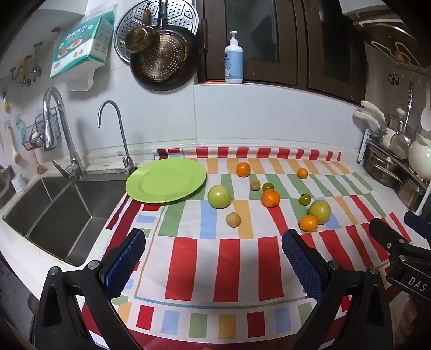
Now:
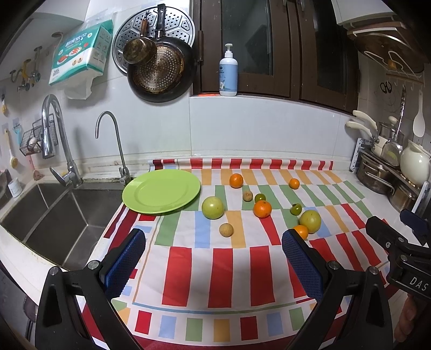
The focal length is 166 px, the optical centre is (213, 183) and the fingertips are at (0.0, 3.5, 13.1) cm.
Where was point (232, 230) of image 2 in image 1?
[239, 220]
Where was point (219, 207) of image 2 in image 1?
[225, 196]
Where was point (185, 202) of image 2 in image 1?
[191, 191]
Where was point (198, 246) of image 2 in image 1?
[204, 237]
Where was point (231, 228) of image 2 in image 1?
[238, 218]
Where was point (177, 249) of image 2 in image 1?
[182, 239]
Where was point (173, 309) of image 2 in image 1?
[176, 303]
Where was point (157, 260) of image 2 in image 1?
[161, 251]
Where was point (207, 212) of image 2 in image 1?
[213, 201]
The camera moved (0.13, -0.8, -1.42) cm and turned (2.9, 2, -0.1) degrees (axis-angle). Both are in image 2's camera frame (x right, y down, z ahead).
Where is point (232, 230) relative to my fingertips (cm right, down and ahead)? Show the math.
Same point in image 1: (239, 220)
Lens distortion: small
Corrected for the turn = (239, 220) rotated by (-2.9, -2, 0.1) degrees = (233, 229)
Shift in x = 233 − 232 = 1 px, too small to triangulate
Estimated depth ≈ 31.7 cm
Right of the camera ≈ 3.7 cm
Down from the camera ≈ 9.4 cm
From the fingertips = (right, down, depth) − fingertips = (3.7, 9.4, 31.7) − (0.0, 3.5, 13.1) = (3.7, 5.9, 18.6) cm
If I closed now, would that point be between the fingertips? no
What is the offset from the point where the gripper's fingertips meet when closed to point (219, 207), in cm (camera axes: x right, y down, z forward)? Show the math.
Same point in image 1: (225, 196)
Lens distortion: small
Corrected for the turn = (225, 196) rotated by (-2.9, -2, 0.1) degrees = (219, 204)
Shift in y = 204 − 207 = -3 px, too small to triangulate
Estimated depth ≈ 35.0 cm
Right of the camera = (x − centre x) × depth ÷ focal length = (219 − 213) × 35.0 ÷ 166 = 1.3 cm
Down from the camera = (y − centre y) × depth ÷ focal length = (207 − 183) × 35.0 ÷ 166 = 5.1 cm
From the fingertips = (right, down, depth) − fingertips = (1.3, 5.1, 35.0) − (0.0, 3.5, 13.1) = (1.3, 1.6, 21.9) cm
If I closed now, would that point be between the fingertips? no
